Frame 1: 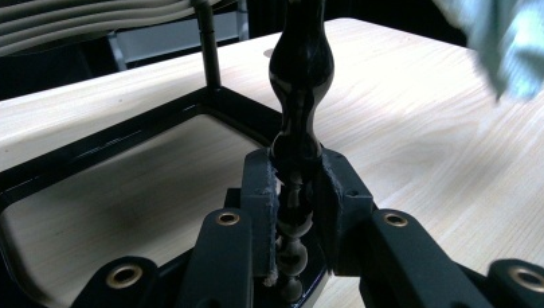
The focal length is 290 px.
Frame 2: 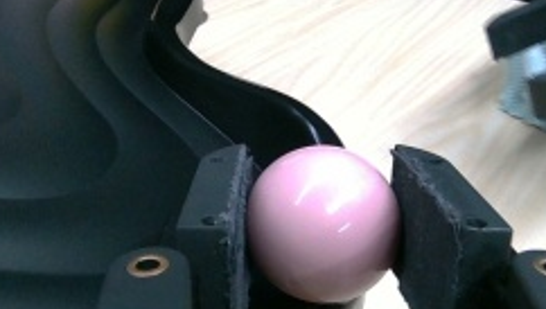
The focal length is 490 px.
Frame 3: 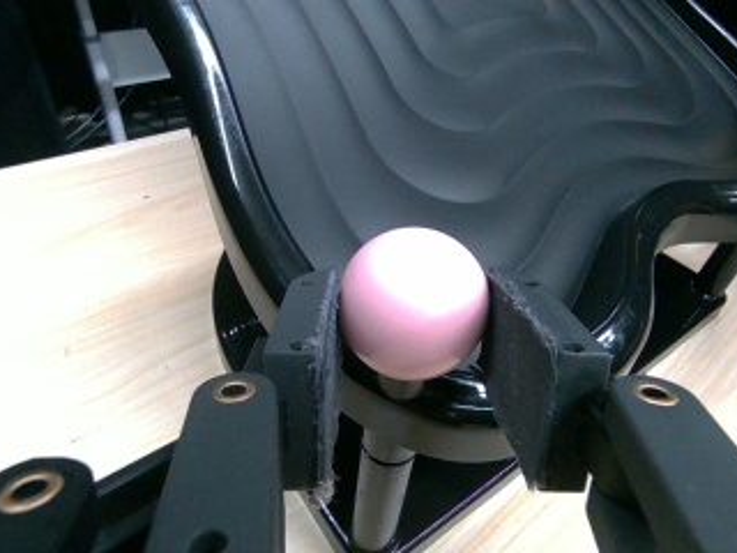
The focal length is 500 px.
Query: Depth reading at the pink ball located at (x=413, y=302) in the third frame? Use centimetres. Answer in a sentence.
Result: The z-distance from the camera to the pink ball located at (x=413, y=302) in the third frame is 8.3 cm.
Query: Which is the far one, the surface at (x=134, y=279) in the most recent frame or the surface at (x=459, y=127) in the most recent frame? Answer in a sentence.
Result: Of the two, the surface at (x=134, y=279) in the most recent frame and the surface at (x=459, y=127) in the most recent frame, the farther is the surface at (x=134, y=279) in the most recent frame.
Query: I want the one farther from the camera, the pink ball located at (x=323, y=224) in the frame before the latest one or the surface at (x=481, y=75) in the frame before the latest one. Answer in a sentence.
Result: Of the pink ball located at (x=323, y=224) in the frame before the latest one and the surface at (x=481, y=75) in the frame before the latest one, the camera is farther from the surface at (x=481, y=75) in the frame before the latest one.
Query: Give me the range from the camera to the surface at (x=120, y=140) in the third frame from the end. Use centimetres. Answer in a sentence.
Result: The z-distance from the camera to the surface at (x=120, y=140) in the third frame from the end is 26.8 cm.
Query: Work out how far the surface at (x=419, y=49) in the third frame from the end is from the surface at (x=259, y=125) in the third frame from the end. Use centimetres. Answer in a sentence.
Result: A straight line from the surface at (x=419, y=49) in the third frame from the end to the surface at (x=259, y=125) in the third frame from the end would be 34.2 cm long.
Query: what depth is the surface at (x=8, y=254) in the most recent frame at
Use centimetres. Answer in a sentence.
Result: The camera's distance to the surface at (x=8, y=254) in the most recent frame comes out to 29.8 cm.
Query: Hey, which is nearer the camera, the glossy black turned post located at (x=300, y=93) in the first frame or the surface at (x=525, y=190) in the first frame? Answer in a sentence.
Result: The glossy black turned post located at (x=300, y=93) in the first frame and the surface at (x=525, y=190) in the first frame differ in depth, and the closer of them is the glossy black turned post located at (x=300, y=93) in the first frame.
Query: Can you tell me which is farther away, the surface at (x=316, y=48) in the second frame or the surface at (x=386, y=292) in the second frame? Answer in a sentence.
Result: Between the surface at (x=316, y=48) in the second frame and the surface at (x=386, y=292) in the second frame, the more distant from the lens is the surface at (x=316, y=48) in the second frame.
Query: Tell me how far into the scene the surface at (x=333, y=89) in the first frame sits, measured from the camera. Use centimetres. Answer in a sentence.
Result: The surface at (x=333, y=89) in the first frame appears at a camera distance of 36.1 cm.
